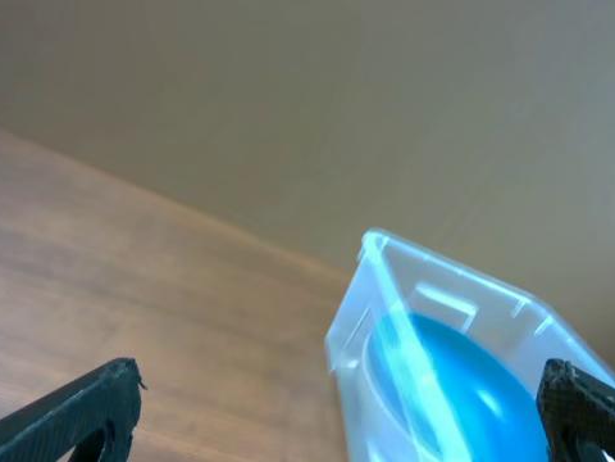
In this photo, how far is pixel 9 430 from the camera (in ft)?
0.217

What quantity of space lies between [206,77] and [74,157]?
215 millimetres

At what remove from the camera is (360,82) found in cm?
54.4

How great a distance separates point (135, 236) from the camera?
495 millimetres

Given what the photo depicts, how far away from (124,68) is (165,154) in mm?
115

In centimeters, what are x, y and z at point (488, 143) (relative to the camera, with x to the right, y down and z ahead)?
(25.9, -12.5, 57.3)

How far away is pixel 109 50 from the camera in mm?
534

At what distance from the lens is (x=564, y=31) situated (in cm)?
50.8

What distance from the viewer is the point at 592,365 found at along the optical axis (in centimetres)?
42.0

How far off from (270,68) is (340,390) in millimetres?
395

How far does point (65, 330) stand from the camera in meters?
0.340

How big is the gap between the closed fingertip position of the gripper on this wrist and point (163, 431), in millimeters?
254

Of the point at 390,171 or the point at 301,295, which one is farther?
the point at 390,171

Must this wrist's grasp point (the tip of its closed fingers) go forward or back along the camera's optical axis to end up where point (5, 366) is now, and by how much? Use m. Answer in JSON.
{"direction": "forward", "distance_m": 0.199}

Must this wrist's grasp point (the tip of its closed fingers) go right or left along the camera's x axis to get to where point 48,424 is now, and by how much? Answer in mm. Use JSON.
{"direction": "left", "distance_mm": 49}

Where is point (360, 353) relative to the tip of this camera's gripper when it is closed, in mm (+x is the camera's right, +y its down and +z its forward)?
(42, 78, 284)

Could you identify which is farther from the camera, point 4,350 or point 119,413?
point 4,350

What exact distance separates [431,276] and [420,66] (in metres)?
0.274

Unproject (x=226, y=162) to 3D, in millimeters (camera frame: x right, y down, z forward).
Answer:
(-111, -95, 591)

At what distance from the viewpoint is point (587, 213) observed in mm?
617

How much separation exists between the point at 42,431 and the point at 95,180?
0.564 meters

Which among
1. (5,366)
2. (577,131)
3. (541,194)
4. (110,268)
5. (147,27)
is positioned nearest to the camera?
(5,366)

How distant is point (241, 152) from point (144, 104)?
0.447 ft

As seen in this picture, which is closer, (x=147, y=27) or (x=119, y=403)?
(x=119, y=403)

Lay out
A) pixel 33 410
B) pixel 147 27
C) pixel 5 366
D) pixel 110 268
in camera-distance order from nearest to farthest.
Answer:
pixel 33 410 → pixel 5 366 → pixel 110 268 → pixel 147 27

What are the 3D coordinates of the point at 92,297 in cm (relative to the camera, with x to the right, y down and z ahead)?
(-18.9, 5.9, 38.3)

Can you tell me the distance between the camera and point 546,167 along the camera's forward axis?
0.587 metres
